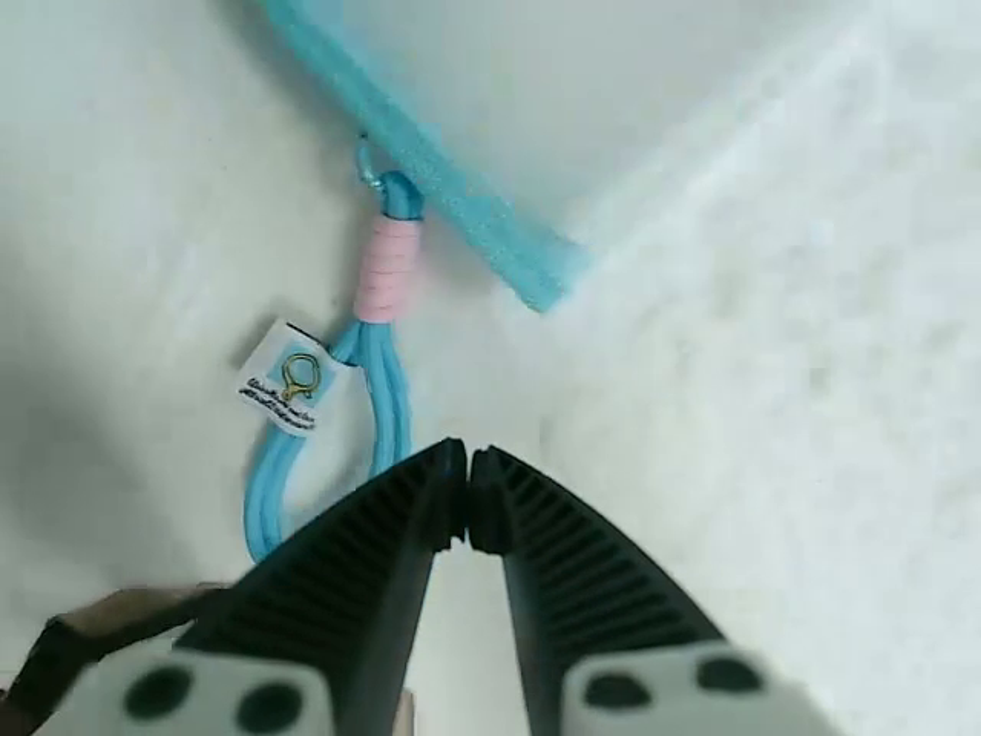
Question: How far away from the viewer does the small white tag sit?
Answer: About 210mm.

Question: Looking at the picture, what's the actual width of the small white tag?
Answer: About 25mm.

